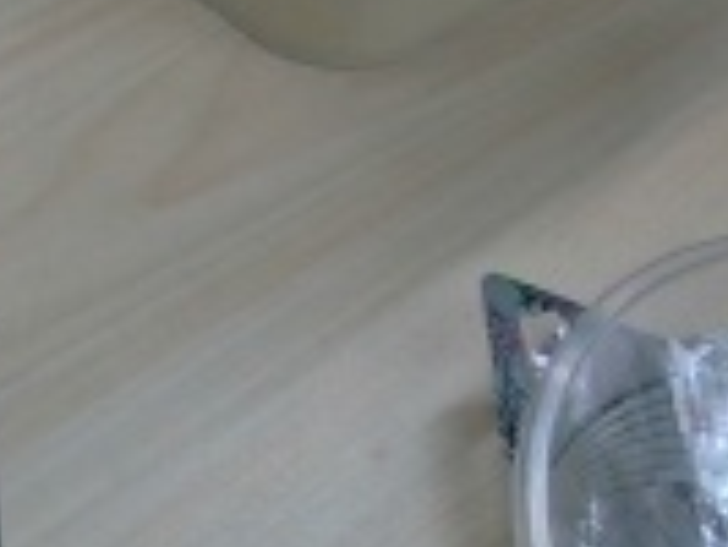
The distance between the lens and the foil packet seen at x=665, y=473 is 20 centimeters.
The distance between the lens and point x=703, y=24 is 29 centimeters.
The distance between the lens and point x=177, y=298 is 22 centimeters.
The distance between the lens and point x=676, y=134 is 27 centimeters.
